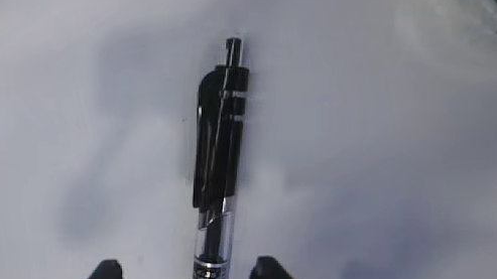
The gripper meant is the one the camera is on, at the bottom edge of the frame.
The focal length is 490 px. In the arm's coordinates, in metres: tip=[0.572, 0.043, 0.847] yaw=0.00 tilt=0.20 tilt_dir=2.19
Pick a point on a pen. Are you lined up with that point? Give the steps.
Pen: at (216, 250)
Going straight down, the gripper lands at: (196, 208)
Offset right in the picture ≈ 0.006 m
Offset up in the picture ≈ -0.015 m
Picture right, in the arm's axes = (cos(yaw), sin(yaw)) = (cos(0.00), sin(0.00)) = (1.000, 0.000)
Picture up, in the arm's axes = (-sin(yaw), cos(yaw)) = (0.000, 1.000)
Move = offset right × picture right + offset up × picture up = 0.006 × (1.000, 0.000) + (-0.015) × (0.000, 1.000) = (0.006, -0.015) m
Target = tip + move = (0.572, 0.043) + (0.006, -0.015) = (0.578, 0.028) m
Distance to move = √(0.006² + (-0.015)²) = 0.016 m
Lined up (within 0.02 m)? 0.016 < 0.02, so yes
